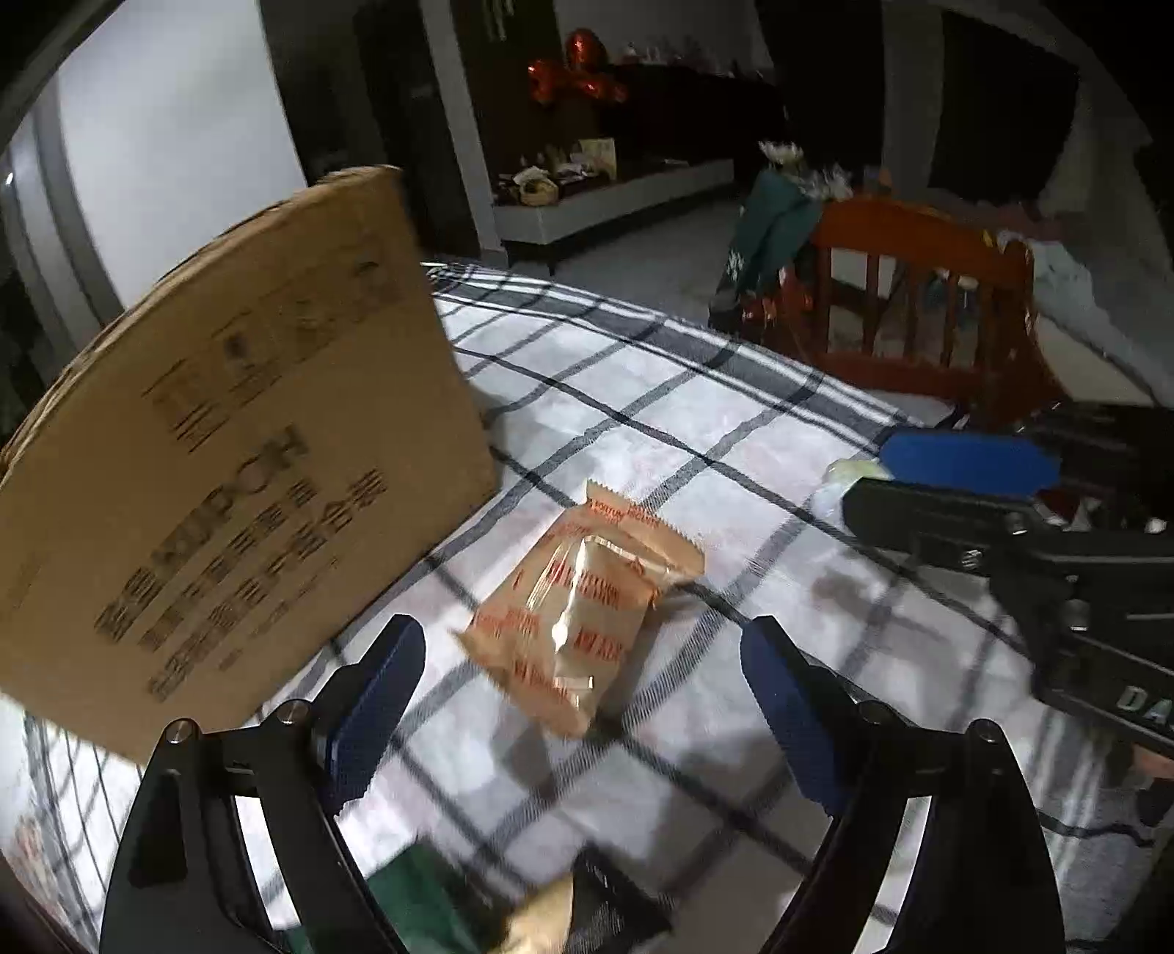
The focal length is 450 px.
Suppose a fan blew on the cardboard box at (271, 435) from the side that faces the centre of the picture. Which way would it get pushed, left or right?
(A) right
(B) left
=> B
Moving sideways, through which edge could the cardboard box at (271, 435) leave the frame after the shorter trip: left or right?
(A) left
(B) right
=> A
